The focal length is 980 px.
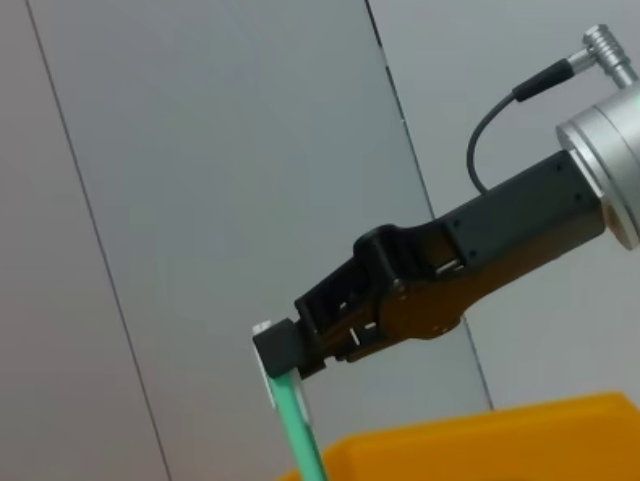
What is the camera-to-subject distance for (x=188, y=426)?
606 millimetres

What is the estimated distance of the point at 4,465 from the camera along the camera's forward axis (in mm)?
499

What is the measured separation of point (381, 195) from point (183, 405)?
312mm

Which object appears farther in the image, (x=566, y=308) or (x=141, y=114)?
(x=566, y=308)

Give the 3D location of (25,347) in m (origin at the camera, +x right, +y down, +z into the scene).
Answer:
(-0.158, 0.057, 0.527)

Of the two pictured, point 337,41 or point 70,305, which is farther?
point 337,41

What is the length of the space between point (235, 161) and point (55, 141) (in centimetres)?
15.9

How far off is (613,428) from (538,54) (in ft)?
1.312

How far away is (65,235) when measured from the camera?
0.568 m

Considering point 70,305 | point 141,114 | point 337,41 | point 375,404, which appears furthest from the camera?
point 337,41

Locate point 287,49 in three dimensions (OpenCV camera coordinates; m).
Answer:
(-0.026, -0.155, 0.795)

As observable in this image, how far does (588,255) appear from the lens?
2.761 ft

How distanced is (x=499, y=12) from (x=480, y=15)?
0.017m

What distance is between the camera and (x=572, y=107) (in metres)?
0.830

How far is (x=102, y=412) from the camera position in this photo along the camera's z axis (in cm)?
55.7

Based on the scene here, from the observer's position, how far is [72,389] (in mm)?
544

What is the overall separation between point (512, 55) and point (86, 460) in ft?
1.670

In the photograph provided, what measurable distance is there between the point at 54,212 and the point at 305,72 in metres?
0.304

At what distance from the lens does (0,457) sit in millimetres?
499

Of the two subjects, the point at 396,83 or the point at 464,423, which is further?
the point at 396,83

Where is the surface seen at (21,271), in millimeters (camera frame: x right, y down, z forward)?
(-163, 17, 538)

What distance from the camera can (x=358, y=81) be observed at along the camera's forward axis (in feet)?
2.850

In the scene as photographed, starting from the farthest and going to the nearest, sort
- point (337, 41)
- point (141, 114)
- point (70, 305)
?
point (337, 41) > point (141, 114) > point (70, 305)
